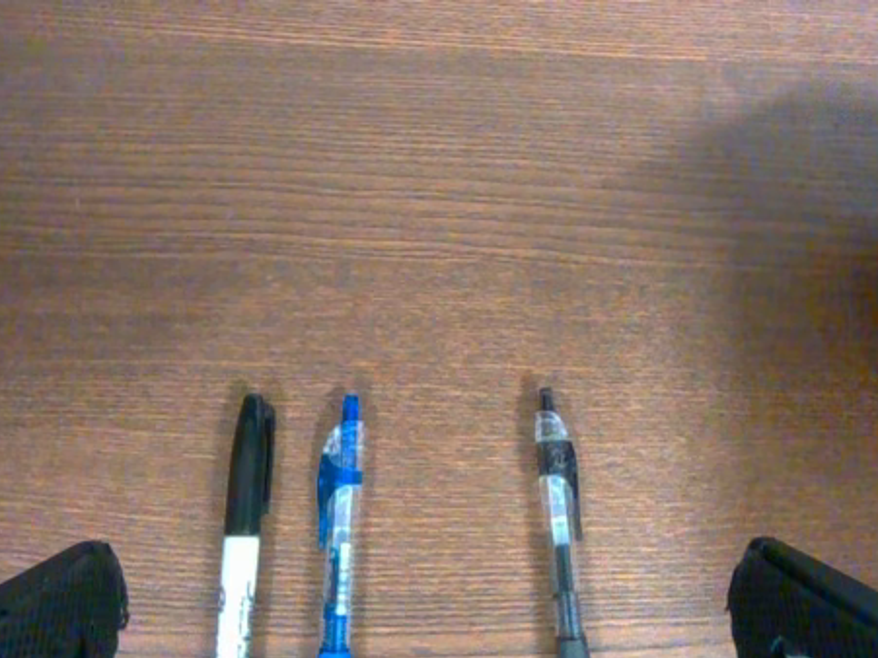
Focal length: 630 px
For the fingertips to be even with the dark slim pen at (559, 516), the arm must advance 4.3 in.
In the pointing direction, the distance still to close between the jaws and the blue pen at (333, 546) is 3.9 in.
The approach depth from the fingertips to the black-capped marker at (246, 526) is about 3.9 in.
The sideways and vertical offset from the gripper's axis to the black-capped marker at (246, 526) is 2.6 in left and 3.1 in down.
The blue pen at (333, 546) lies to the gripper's left.
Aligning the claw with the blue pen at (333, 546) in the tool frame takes 1.4 in left and 3.4 in down.
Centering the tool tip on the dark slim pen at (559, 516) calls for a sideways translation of 1.8 in right.
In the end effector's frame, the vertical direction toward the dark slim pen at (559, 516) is down.
